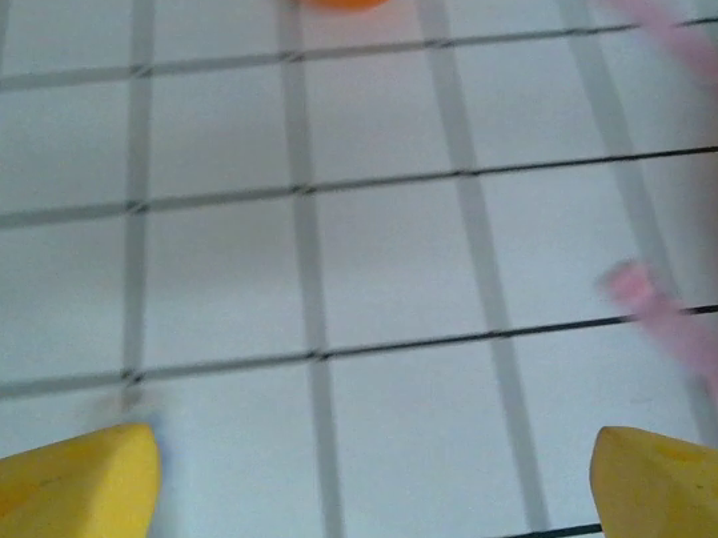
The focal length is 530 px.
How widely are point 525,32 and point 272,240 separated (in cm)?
22.4

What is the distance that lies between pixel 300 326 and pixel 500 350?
10.9 centimetres

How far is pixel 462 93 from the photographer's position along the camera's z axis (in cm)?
33.8

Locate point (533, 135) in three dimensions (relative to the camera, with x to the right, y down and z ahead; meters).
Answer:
(0.110, -0.084, 0.328)

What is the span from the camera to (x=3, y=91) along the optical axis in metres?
0.341

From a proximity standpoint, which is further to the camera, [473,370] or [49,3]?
[49,3]

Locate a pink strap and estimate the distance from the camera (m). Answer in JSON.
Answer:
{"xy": [688, 324], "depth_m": 0.288}

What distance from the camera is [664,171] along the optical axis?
31.9 cm

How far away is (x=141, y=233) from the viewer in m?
0.307

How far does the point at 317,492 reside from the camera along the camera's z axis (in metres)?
0.262

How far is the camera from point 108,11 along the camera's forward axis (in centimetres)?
36.1

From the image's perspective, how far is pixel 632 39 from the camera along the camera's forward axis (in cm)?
35.2

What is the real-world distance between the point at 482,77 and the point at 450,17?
2.10 inches

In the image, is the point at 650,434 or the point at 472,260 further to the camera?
the point at 472,260

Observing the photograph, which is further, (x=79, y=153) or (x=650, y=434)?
(x=79, y=153)

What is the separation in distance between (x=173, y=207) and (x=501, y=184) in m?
0.196

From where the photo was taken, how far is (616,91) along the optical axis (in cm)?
33.8

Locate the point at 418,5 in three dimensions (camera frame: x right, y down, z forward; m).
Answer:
(0.042, -0.183, 0.361)
